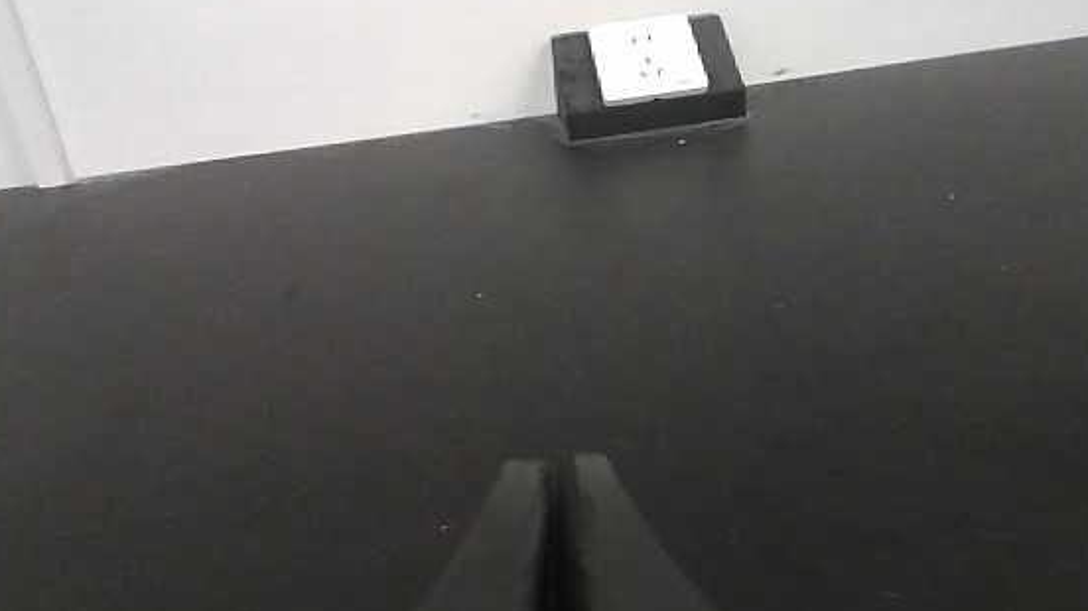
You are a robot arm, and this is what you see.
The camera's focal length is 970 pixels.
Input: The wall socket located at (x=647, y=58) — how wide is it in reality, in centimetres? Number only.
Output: 8.6
